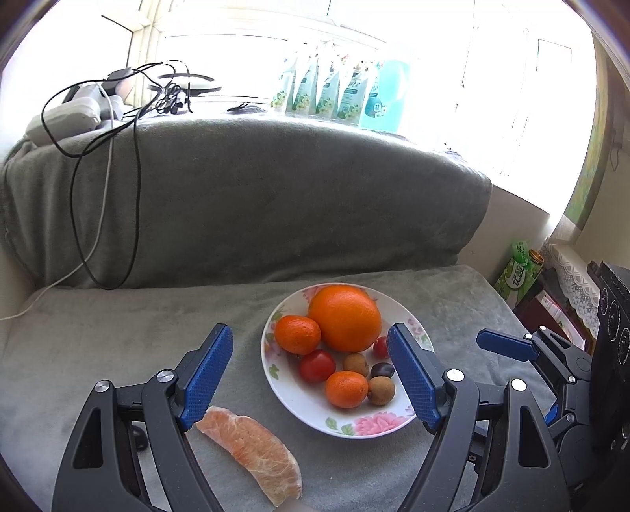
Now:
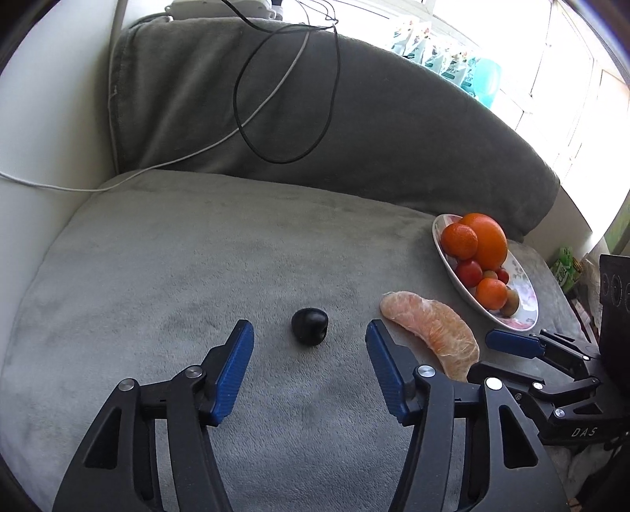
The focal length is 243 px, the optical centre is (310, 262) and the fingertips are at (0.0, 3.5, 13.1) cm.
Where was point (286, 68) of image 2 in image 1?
[103, 183]
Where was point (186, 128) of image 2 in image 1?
[61, 252]
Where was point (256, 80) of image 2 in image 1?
[88, 202]
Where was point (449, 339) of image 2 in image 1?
[254, 458]
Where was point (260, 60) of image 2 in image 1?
[84, 182]
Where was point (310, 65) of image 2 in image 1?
[122, 172]
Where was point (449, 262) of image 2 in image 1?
[288, 359]
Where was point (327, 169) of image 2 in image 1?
[176, 264]
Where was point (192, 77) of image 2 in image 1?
[48, 210]
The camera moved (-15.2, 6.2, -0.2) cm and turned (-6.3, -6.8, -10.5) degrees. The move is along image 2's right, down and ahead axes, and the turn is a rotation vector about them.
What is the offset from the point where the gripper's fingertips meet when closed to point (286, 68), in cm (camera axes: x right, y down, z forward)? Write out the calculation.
Match in image 1: (103, 183)
Lens distortion: too large to triangulate
Estimated depth ~ 19.1 cm
Right of the camera ~ -2.4 cm
Down from the camera ~ -20.0 cm
Offset = (right, down, depth) - fingertips = (-2.4, -20.0, 19.1) - (0.0, 3.5, 13.1) = (-2.4, -23.5, 6.0) cm
Would closing now pinch that exact spot? no
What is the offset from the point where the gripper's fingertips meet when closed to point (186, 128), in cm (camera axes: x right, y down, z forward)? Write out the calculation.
Match in image 1: (61, 252)
Lens distortion: too large to triangulate
Estimated depth ~ 22.3 cm
Right of the camera ~ -14.4 cm
Down from the camera ~ -15.5 cm
Offset = (right, down, depth) - fingertips = (-14.4, -15.5, 22.3) - (0.0, 3.5, 13.1) = (-14.4, -19.0, 9.2) cm
Would closing now pinch that exact spot? no
